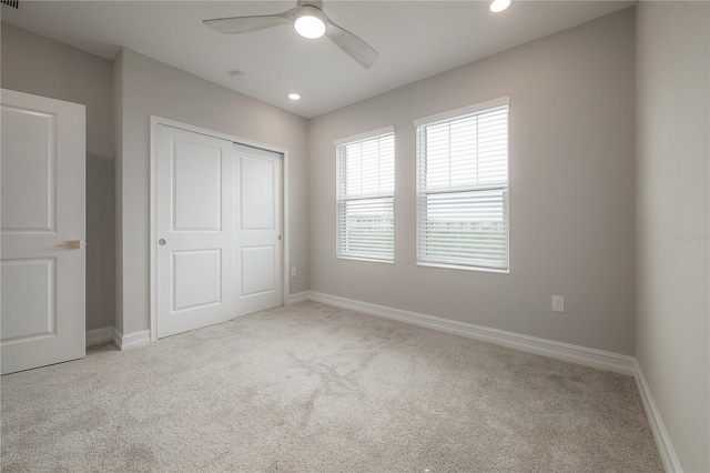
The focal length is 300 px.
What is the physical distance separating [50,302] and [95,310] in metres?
0.52

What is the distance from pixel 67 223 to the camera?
2.42 m

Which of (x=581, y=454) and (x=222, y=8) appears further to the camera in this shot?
(x=222, y=8)

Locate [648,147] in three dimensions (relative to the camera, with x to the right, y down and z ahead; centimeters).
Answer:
(180, -55, 183)

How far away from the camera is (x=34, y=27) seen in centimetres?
245

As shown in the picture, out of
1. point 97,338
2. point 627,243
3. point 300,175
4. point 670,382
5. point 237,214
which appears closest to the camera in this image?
point 670,382

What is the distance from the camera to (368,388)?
2.03m

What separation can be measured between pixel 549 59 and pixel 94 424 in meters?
4.07

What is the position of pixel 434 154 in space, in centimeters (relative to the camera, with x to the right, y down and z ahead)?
(85, -88, 322)

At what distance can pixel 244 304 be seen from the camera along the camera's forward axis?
3707mm

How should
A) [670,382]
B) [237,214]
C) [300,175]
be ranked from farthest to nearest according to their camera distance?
[300,175]
[237,214]
[670,382]

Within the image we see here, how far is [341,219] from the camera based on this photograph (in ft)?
13.6

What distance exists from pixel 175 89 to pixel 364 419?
11.2ft

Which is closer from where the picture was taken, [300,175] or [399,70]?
[399,70]

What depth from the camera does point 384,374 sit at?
221 centimetres

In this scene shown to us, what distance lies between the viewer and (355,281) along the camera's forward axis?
3926mm

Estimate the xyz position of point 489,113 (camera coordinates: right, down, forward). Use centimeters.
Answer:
(128, -116, 284)

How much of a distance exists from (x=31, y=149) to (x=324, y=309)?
3.12 m

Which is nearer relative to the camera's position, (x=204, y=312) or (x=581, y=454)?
(x=581, y=454)

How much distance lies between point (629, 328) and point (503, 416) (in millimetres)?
1334

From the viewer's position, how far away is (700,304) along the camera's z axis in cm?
110

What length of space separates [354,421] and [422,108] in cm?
301

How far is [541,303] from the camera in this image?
2.57m
